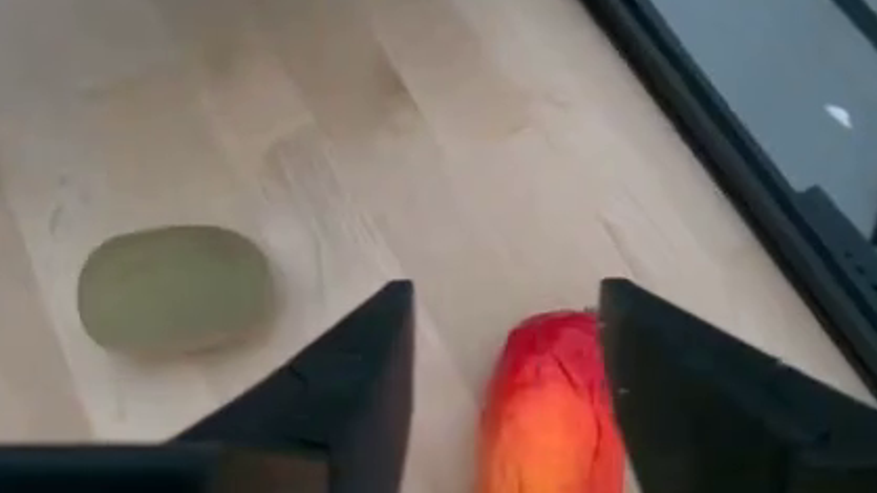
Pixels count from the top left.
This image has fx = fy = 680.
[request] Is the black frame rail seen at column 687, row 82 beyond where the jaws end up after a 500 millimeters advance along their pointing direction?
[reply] no
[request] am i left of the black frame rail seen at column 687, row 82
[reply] yes
